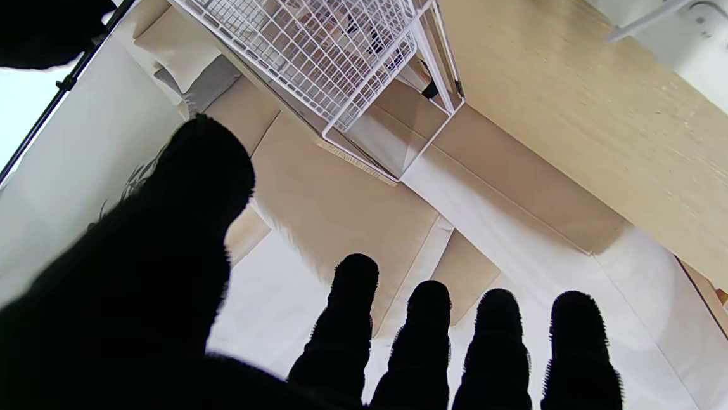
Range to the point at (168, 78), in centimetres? 77.3 centimetres.
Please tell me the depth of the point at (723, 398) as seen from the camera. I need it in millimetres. It's roughly 443 millimetres from the lens.
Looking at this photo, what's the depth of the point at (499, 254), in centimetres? It's about 52.0 centimetres away.
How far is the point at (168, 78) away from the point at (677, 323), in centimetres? roughly 103.3 centimetres
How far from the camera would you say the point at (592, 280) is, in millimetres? About 496 millimetres.
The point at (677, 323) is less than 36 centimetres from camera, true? No
